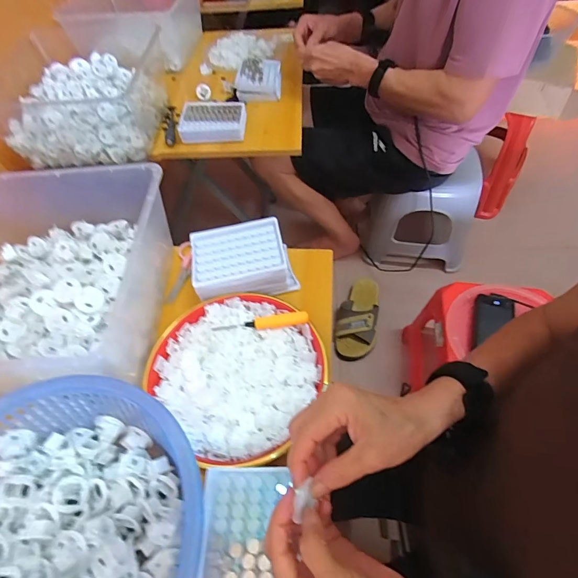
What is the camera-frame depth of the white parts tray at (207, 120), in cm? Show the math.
Edges: (178, 123), (246, 122)
Real size across the view ≈ 14.5 cm
Size in pixels = sqrt((246 - 178)^2 + (123 - 122)^2) = 68 px
Focal length ≈ 360 px
Depth = focal length * real size / size in pixels = 360 * 14.5 / 68 = 76.8 cm
